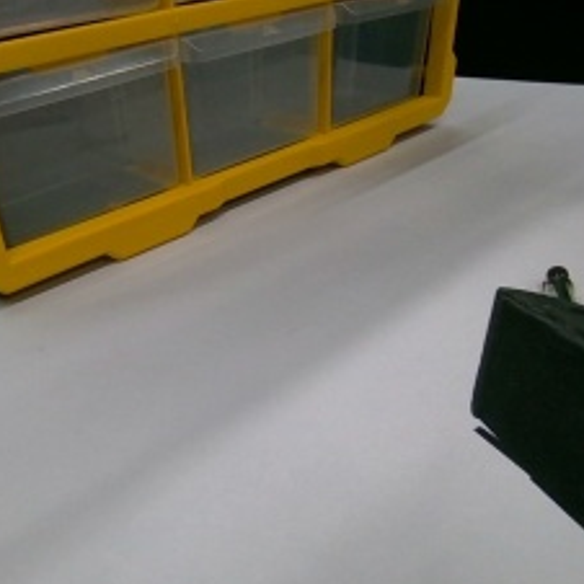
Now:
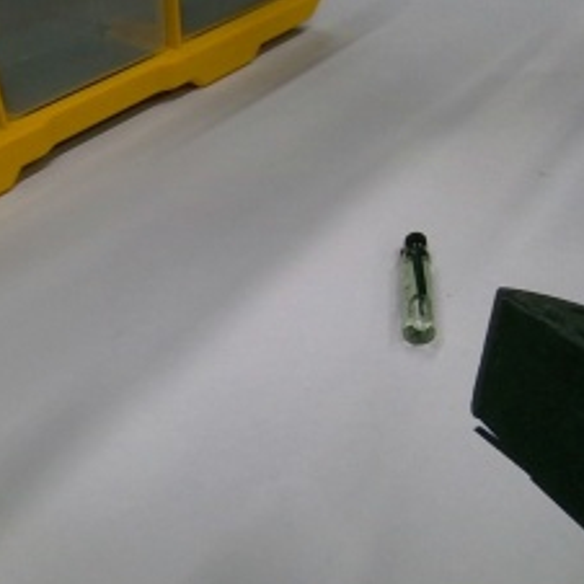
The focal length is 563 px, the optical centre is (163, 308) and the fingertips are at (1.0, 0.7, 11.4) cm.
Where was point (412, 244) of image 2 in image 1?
[554, 275]
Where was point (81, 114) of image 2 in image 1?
[248, 179]
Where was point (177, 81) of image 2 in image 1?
[324, 159]
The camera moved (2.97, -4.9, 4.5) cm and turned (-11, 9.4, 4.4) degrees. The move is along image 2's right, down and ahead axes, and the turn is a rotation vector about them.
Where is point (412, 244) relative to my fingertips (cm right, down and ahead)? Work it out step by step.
Match in image 1: (554, 275)
Lens distortion: small
With the camera's turn undone = (554, 275) rotated by (11, -9.4, -4.4) degrees = (433, 147)
Shift in y = 147 − 244 = -97 px
Pixels from centre = 147 − 308 = -161 px
Depth = (focal length × move down − pixels from centre × move ahead) ÷ shift = (563 × (-4.9) − (-161) × 4.5) ÷ (-97) = (-2758.7 − (-724.5)) ÷ (-97) = -2034.2 ÷ (-97) = 21.0 cm
Right of the camera = (x − centre x) × depth ÷ focal length = (412 − 163) × 21.0 ÷ 563 = 9.3 cm
Down from the camera = (y − centre y) × depth ÷ focal length = (244 − 308) × 21.0 ÷ 563 = -2.4 cm
Offset = (right, down, depth) − fingertips = (9.3, -2.4, 21.0) − (1.0, 0.7, 11.4) = (8.3, -3.1, 9.6) cm
If I closed now, would that point be between the fingertips? no
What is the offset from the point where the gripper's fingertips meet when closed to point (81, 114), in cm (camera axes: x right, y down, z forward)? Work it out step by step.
Match in image 1: (248, 179)
Lens distortion: small
With the camera's turn undone = (248, 179) rotated by (11, -9.4, -4.4) degrees = (142, 57)
Shift in x = 142 − 81 = 61 px
Pixels from centre = 142 − 163 = -21 px
Depth = (focal length × move right − pixels from centre × move ahead) ÷ shift = (563 × 2.97 − (-21) × 4.5) ÷ 61 = (1672.11 − (-94.5)) ÷ 61 = 1766.61 ÷ 61 = 29.0 cm
Right of the camera = (x − centre x) × depth ÷ focal length = (81 − 163) × 29.0 ÷ 563 = -4.2 cm
Down from the camera = (y − centre y) × depth ÷ focal length = (114 − 308) × 29.0 ÷ 563 = -10.0 cm
Offset = (right, down, depth) − fingertips = (-4.2, -10.0, 29.0) − (1.0, 0.7, 11.4) = (-5.2, -10.7, 17.6) cm
If I closed now, would that point be between the fingertips? no
